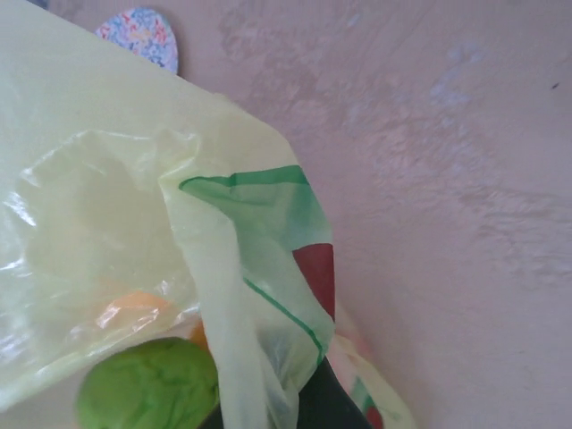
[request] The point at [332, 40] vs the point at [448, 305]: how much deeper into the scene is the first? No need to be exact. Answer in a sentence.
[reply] The difference in camera distance, the point at [332, 40] minus the point at [448, 305], is 9 cm.
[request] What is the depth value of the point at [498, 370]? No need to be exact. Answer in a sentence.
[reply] Measured from the camera, the point at [498, 370] is 24 cm away.
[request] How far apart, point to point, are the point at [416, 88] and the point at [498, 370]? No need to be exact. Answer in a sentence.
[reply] In the real scene, the point at [416, 88] and the point at [498, 370] are separated by 23 cm, point to point.
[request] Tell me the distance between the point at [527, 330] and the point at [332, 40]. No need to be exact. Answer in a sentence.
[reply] The point at [527, 330] and the point at [332, 40] sit about 30 cm from each other.
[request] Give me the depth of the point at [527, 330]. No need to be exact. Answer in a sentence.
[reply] The photo places the point at [527, 330] at a depth of 24 cm.
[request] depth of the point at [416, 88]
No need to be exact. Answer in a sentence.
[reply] Looking through the camera, the point at [416, 88] is about 30 cm away.
